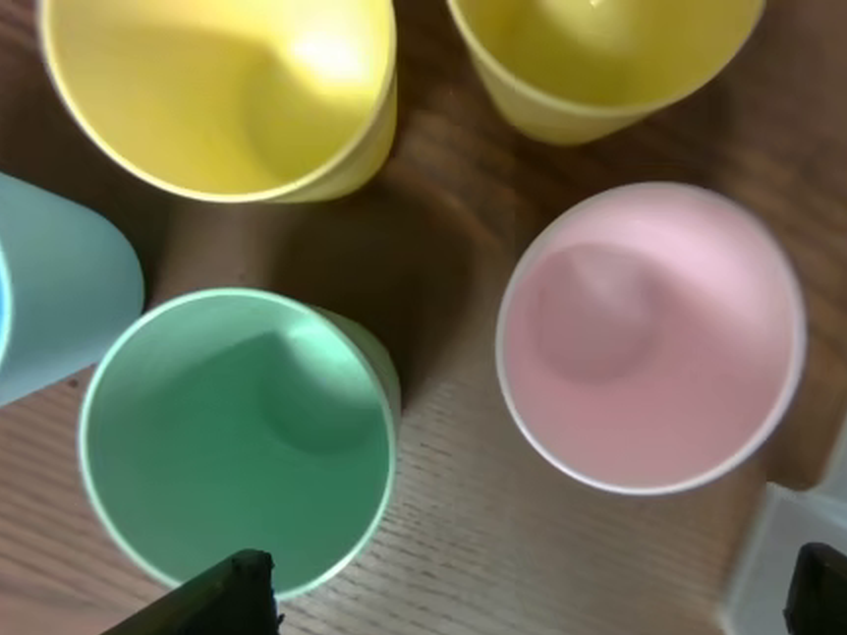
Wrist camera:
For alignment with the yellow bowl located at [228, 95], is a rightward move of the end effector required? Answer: no
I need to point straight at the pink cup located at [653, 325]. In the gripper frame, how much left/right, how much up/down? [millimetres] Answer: 51 millimeters right, 24 millimeters down
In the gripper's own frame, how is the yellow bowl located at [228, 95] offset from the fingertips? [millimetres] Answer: 94 millimeters left, 57 millimeters up, 151 millimeters forward
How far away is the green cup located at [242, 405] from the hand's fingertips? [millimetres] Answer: 159 millimeters
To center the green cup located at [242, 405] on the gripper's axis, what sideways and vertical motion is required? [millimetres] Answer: 96 millimeters left, 41 millimeters down
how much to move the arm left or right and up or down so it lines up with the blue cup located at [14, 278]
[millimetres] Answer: 117 millimeters left, 23 millimeters up
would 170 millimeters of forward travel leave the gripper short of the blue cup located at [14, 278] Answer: no
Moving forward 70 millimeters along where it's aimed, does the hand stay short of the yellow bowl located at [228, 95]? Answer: yes
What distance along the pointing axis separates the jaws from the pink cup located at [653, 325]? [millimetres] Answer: 151 millimeters
